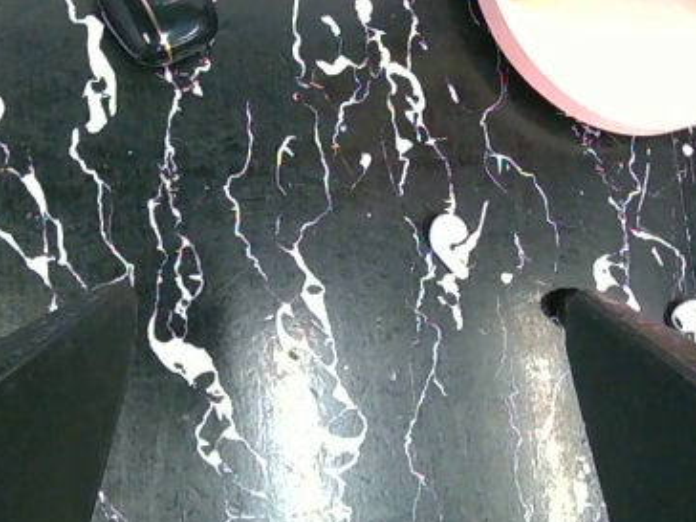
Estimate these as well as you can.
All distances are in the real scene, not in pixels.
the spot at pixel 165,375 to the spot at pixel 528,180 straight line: 19.9 cm
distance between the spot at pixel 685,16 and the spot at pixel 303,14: 19.9 cm
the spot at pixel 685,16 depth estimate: 37.6 cm
